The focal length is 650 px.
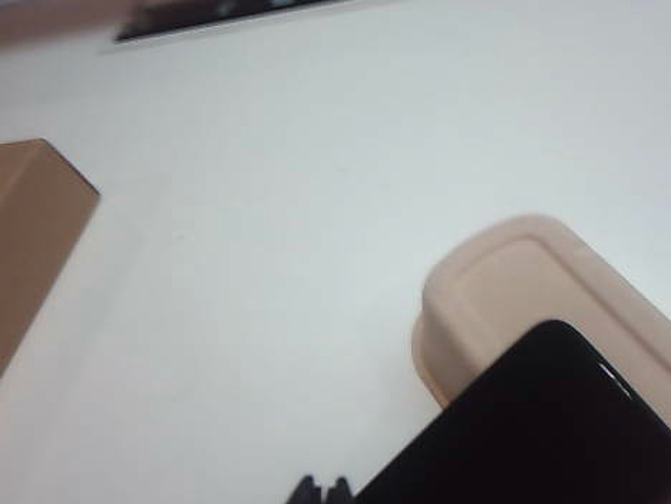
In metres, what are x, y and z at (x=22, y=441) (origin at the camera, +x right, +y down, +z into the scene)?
(-0.188, 0.114, 0.412)

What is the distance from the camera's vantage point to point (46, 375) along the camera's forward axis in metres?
0.440

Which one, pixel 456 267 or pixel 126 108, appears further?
pixel 126 108

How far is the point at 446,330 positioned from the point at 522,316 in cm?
3.5

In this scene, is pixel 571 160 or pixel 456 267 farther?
pixel 571 160

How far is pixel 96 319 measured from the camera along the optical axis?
456mm

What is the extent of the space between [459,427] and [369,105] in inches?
11.90

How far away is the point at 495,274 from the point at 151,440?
0.216 m

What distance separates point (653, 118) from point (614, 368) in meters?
0.223

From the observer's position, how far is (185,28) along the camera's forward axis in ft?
2.227

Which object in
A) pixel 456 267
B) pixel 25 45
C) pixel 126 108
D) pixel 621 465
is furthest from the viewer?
pixel 25 45

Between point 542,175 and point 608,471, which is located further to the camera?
point 542,175

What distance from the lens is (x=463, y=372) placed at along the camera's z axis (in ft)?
0.938

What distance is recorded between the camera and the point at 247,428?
0.360m

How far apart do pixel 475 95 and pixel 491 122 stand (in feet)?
0.110

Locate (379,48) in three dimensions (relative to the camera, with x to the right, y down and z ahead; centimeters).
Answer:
(3.6, -16.8, 53.8)

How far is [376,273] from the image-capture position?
15.53 inches

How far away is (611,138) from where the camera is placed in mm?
393

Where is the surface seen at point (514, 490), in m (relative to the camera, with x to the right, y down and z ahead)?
(0.064, 0.086, 0.231)

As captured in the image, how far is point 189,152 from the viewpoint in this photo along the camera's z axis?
0.540m

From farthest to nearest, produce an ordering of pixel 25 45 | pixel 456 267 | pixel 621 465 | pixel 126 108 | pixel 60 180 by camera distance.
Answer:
pixel 25 45, pixel 126 108, pixel 60 180, pixel 456 267, pixel 621 465

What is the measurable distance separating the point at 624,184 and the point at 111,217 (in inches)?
14.73

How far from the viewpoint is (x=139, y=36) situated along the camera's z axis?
701 mm
